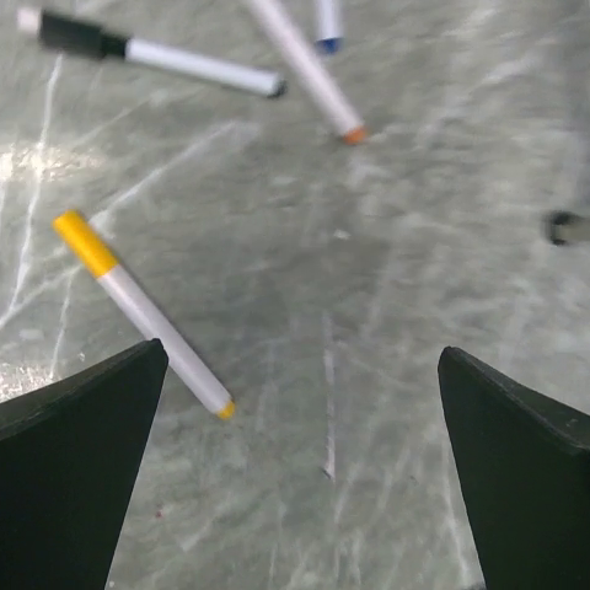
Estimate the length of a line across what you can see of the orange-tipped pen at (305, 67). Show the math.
True size: about 1.5 cm
Endpoints: (295, 75), (320, 57)
Size in the image = sqrt((320 - 295)^2 + (75 - 57)^2) = 31 px
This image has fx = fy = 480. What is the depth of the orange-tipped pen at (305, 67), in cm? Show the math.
Distance = focal length * true size / size in the image = 480 * 1.5 / 31 = 23.2 cm
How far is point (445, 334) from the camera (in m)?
0.30
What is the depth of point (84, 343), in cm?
22.4
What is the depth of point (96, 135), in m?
0.21
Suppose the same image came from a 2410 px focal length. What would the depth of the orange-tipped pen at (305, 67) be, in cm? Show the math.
Distance = focal length * true size / size in the image = 2410 * 1.5 / 31 = 116.6 cm
